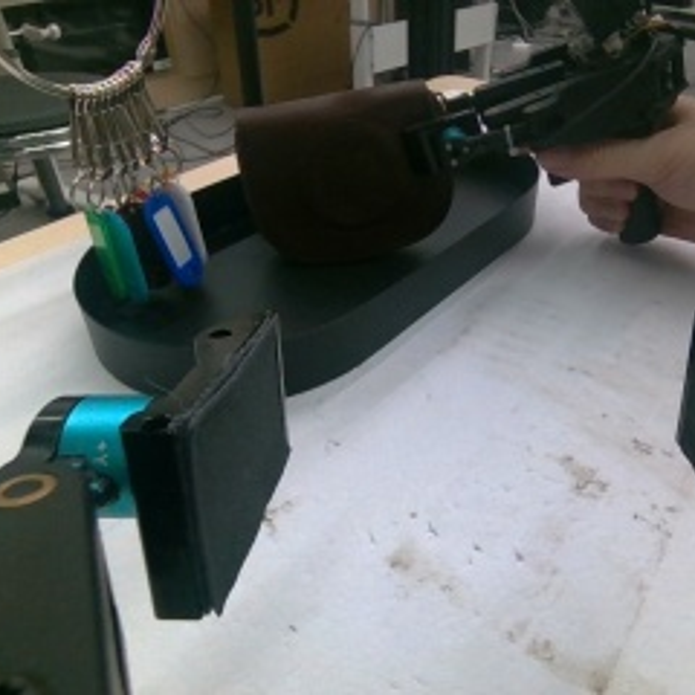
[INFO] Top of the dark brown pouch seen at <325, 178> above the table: 8.9 centimeters
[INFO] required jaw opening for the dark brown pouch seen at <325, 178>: 8.4 centimeters
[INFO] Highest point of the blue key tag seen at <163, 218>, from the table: 5.8 centimeters
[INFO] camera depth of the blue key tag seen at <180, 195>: 29.9 centimeters
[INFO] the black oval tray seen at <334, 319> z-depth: 26.4 centimeters
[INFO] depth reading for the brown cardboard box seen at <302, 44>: 242.8 centimeters
